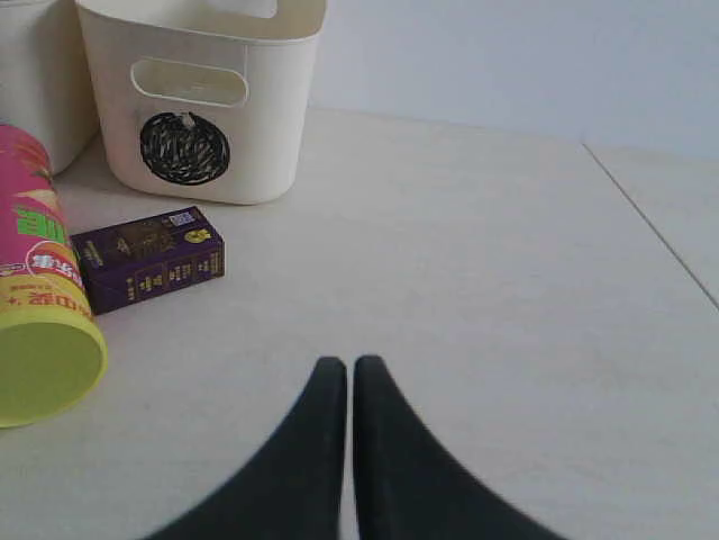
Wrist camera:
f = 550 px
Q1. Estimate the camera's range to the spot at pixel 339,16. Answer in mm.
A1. The depth is 601 millimeters.

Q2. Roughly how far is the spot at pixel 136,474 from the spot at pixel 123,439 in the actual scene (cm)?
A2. Roughly 2 centimeters in a straight line.

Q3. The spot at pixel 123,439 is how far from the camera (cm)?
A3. Maybe 29 centimeters.

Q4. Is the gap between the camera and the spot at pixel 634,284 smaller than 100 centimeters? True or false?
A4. True.

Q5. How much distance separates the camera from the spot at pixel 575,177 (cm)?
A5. Around 62 centimeters.

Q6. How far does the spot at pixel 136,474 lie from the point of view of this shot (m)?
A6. Estimated at 0.27 meters.

